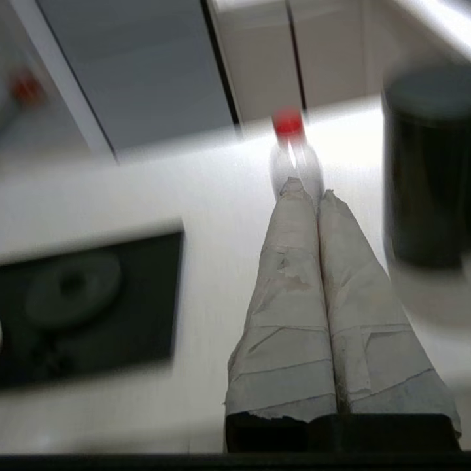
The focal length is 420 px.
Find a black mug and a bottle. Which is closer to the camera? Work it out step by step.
Black mug: pixel (458, 144), depth ~ 38.0 cm
Bottle: pixel (295, 162), depth ~ 45.2 cm
Compare the depths: 38.0 < 45.2
Answer: black mug
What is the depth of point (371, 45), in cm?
191.6
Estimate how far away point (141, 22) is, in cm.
167.9
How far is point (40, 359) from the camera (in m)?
0.523
